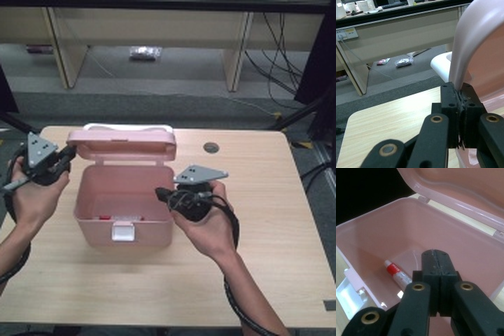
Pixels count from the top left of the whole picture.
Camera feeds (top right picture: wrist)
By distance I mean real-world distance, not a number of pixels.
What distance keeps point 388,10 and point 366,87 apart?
1107 mm

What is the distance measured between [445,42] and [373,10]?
78.2 centimetres

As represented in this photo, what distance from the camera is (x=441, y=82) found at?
1.597m

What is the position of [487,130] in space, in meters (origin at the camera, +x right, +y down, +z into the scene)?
(0.028, 0.019, 0.059)

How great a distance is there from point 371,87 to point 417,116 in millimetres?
1514

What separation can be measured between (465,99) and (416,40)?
1.512m

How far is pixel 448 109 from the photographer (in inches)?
3.06

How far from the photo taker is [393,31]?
1.457m

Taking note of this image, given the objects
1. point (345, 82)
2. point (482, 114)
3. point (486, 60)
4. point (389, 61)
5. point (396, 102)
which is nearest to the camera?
point (482, 114)

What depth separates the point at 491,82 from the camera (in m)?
0.177

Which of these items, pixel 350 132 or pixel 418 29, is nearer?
pixel 350 132

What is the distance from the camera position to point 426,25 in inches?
57.49

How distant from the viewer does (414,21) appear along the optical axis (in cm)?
142.6

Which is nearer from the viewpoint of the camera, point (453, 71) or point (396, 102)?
point (453, 71)

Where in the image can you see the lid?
(490, 42)

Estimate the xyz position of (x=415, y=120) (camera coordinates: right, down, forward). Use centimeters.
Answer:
(-1.0, 9.2, 38.6)

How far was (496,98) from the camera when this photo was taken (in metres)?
0.184

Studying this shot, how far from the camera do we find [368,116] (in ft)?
1.445
